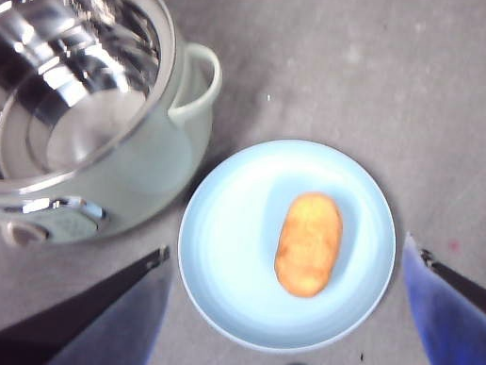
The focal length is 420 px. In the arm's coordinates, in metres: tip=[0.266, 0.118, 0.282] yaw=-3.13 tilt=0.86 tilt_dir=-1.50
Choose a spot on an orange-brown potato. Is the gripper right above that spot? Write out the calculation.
Orange-brown potato: pixel (308, 243)
Where the gripper would land: (305, 348)
Error right in the picture ≈ 0.004 m
Error up in the picture ≈ 0.075 m
Picture right, in the arm's axes = (cos(yaw), sin(yaw)) = (cos(-3.13), sin(-3.13)) = (-1.000, -0.012)
Picture up, in the arm's axes = (-sin(yaw), cos(yaw)) = (0.012, -1.000)
Move = error right * picture right + error up * picture up = 0.004 * (-1.000, -0.012) + 0.075 * (0.012, -1.000) = (-0.003, -0.075) m
Goal = tip + move = (0.266, 0.118) + (-0.003, -0.075) = (0.263, 0.043) m
Length of the move = sqrt((-0.003)^2 + (-0.075)^2) = 0.075 m
Lined up (within 0.02 m)? 0.075 >= 0.02, so no
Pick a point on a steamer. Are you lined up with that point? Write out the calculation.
Steamer: pixel (86, 102)
Where the gripper would land: (305, 348)
Error right in the picture ≈ -0.240 m
Error up in the picture ≈ 0.249 m
Picture right, in the arm's axes = (cos(yaw), sin(yaw)) = (cos(-3.13), sin(-3.13)) = (-1.000, -0.012)
Picture up, in the arm's axes = (-sin(yaw), cos(yaw)) = (0.012, -1.000)
Move = error right * picture right + error up * picture up = -0.240 * (-1.000, -0.012) + 0.249 * (0.012, -1.000) = (0.243, -0.246) m
Goal = tip + move = (0.266, 0.118) + (0.243, -0.246) = (0.509, -0.128) m
Length of the move = sqrt(0.243^2 + (-0.246)^2) = 0.346 m
Lined up (within 0.02 m)? 0.346 >= 0.02, so no
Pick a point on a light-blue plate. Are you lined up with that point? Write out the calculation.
Light-blue plate: pixel (227, 252)
Where the gripper would land: (305, 348)
Error right in the picture ≈ -0.074 m
Error up in the picture ≈ 0.085 m
Picture right, in the arm's axes = (cos(yaw), sin(yaw)) = (cos(-3.13), sin(-3.13)) = (-1.000, -0.012)
Picture up, in the arm's axes = (-sin(yaw), cos(yaw)) = (0.012, -1.000)
Move = error right * picture right + error up * picture up = -0.074 * (-1.000, -0.012) + 0.085 * (0.012, -1.000) = (0.075, -0.084) m
Goal = tip + move = (0.266, 0.118) + (0.075, -0.084) = (0.341, 0.034) m
Length of the move = sqrt(0.075^2 + (-0.084)^2) = 0.113 m
Lined up (within 0.02 m)? 0.113 >= 0.02, so no
